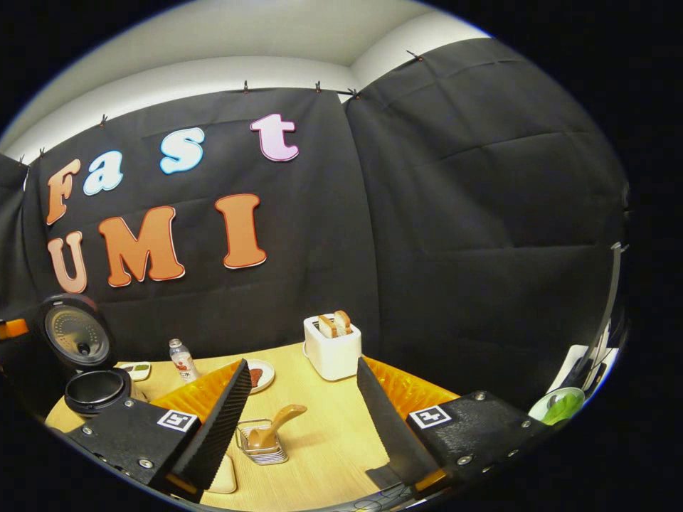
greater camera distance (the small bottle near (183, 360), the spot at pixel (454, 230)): The spot at pixel (454, 230).
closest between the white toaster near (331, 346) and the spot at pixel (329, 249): The white toaster near (331, 346).
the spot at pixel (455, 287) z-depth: 718mm.
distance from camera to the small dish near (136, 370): 500mm.
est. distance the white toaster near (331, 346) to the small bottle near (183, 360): 446mm.
